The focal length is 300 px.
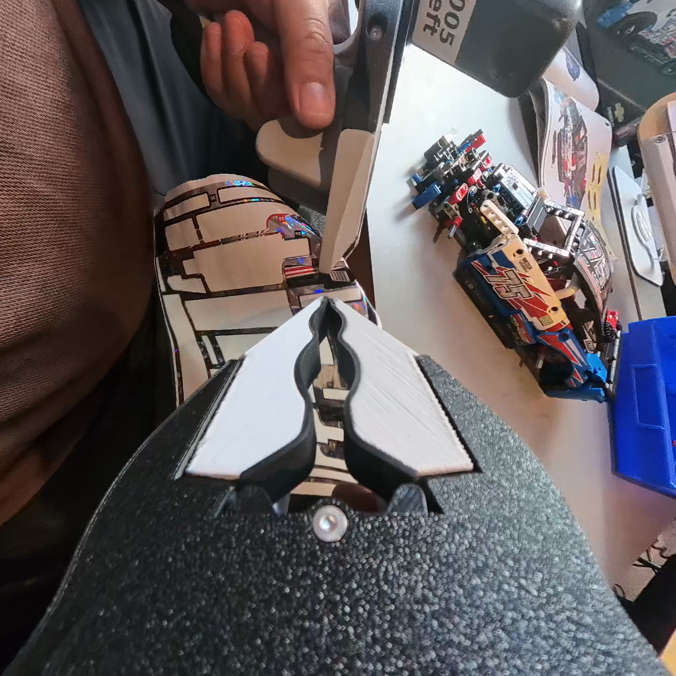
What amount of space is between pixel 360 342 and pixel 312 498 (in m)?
0.12

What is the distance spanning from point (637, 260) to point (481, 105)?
18.02 inches

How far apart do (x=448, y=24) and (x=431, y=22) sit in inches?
0.41

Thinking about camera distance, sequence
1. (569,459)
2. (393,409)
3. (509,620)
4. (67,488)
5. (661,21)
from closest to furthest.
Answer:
(509,620) < (393,409) < (67,488) < (569,459) < (661,21)

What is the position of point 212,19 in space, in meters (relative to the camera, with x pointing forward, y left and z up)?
(0.155, 0.067, 0.170)

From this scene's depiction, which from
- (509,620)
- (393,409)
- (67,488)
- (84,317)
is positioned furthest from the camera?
(67,488)

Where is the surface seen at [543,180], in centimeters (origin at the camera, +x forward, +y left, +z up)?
(39.9, -27.4, 21.0)

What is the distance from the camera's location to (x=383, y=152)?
0.817 feet

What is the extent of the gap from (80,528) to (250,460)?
21.5 cm

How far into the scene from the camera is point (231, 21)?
13.8 cm

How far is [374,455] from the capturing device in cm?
6.9

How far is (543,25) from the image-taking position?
0.14 m

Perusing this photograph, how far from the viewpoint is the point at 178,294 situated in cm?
17.0

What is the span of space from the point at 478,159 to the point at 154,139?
0.27 m

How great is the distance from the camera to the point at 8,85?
9.2cm

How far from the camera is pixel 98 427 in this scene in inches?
7.69

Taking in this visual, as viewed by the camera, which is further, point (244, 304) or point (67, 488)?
point (67, 488)

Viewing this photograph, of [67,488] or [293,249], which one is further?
[67,488]

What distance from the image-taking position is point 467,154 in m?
0.27

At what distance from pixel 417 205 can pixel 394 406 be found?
227 millimetres

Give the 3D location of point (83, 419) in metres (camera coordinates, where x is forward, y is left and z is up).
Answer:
(0.189, 0.163, -0.052)

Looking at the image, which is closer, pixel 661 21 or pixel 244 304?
pixel 244 304

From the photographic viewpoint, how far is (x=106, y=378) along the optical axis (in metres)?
0.20
